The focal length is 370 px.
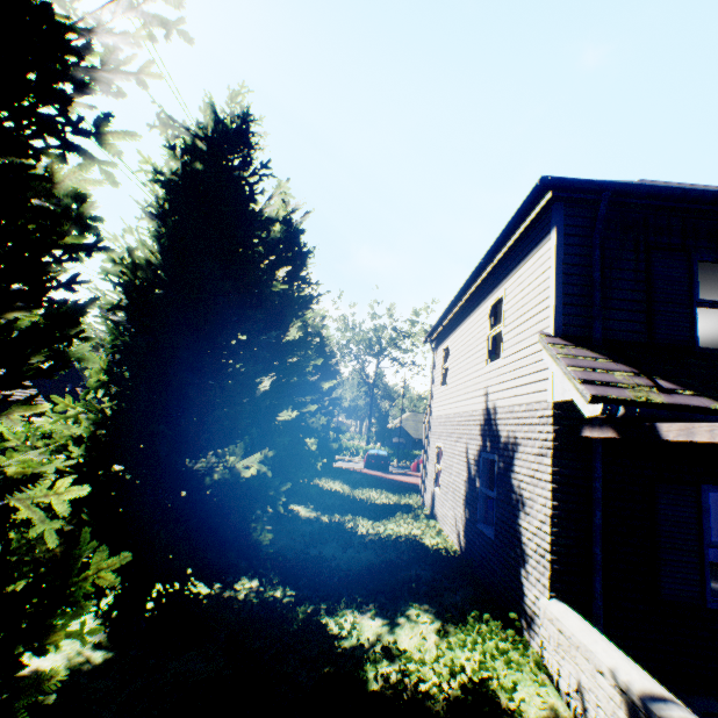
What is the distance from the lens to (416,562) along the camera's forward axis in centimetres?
841

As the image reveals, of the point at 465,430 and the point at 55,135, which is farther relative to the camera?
the point at 465,430

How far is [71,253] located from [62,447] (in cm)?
521

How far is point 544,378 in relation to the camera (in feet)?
19.2

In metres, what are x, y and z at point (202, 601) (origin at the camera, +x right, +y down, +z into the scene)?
(-2.70, 4.19, 6.39)

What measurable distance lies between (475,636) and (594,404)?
377cm

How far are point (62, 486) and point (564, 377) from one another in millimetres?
6000

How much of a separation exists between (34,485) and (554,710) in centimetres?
575

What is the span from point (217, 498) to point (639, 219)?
8404mm

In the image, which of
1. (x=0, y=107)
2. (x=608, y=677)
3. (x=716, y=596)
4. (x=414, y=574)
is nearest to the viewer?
(x=0, y=107)

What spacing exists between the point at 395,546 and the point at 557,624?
541cm

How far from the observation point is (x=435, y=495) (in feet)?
41.5

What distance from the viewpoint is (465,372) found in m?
10.5

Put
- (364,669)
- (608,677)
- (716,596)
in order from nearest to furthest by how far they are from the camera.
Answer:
(608,677), (364,669), (716,596)

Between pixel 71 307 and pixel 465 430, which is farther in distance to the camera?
pixel 465 430

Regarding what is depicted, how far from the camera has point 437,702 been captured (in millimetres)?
4538

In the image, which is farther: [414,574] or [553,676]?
[414,574]

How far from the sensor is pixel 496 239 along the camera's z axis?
24.8 feet

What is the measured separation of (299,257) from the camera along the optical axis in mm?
13732

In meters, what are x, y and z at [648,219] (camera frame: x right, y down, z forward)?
(4.66, -2.25, 6.04)

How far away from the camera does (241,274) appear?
7899mm

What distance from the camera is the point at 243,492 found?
7.07m

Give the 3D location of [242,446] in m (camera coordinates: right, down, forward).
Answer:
(-2.93, 2.21, 9.30)
